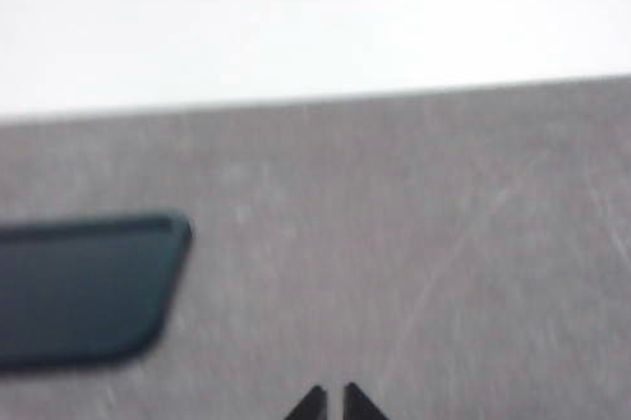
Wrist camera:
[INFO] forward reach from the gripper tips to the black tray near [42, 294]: 24.2 cm
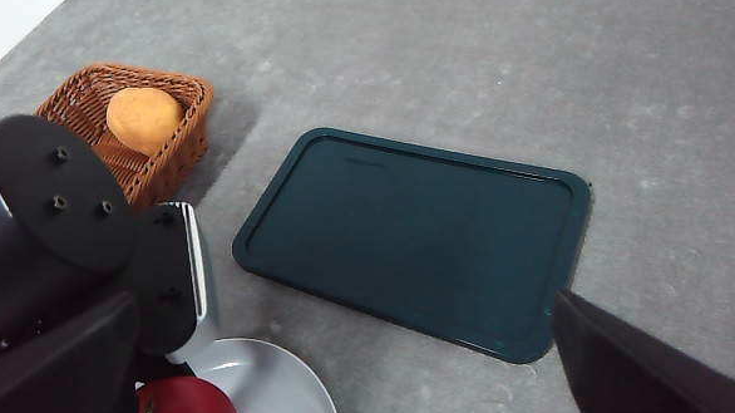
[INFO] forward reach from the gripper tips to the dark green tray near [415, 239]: 30.2 cm
